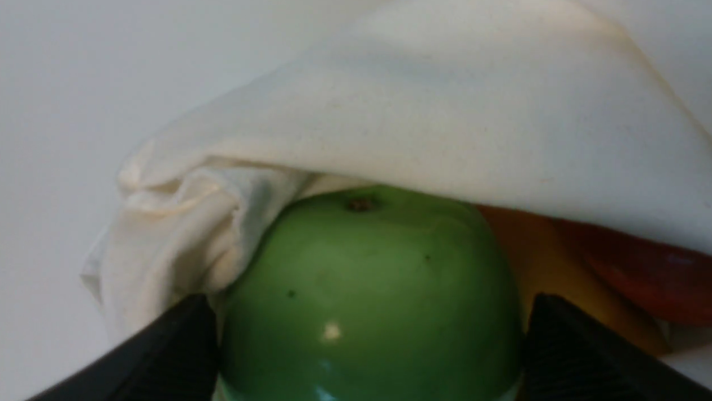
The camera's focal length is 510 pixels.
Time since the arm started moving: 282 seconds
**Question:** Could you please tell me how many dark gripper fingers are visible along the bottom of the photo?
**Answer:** Two

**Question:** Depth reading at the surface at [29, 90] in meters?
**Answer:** 0.303 metres

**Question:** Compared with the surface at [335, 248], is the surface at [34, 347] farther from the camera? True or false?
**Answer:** true

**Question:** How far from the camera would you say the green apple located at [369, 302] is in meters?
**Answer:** 0.101 metres

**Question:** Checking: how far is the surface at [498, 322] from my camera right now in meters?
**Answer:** 0.110 metres

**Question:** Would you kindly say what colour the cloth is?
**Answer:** White or cream

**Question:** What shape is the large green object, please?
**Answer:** Roughly round

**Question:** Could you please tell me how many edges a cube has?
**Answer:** Twelve edges

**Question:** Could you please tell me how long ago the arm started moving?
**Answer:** The arm started moving 282 seconds ago.

